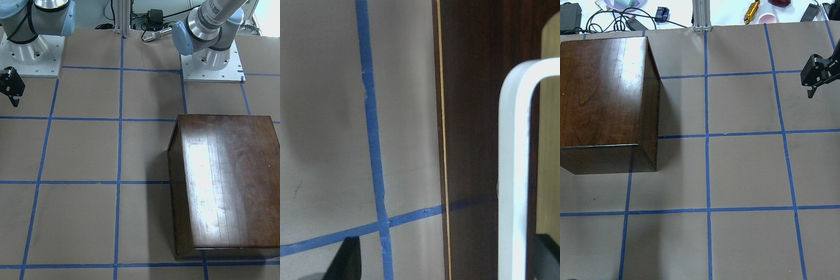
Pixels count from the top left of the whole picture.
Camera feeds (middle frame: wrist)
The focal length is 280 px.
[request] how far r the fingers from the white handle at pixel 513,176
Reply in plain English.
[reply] The white handle at pixel 513,176 lies roughly 61 millimetres from the fingertips.
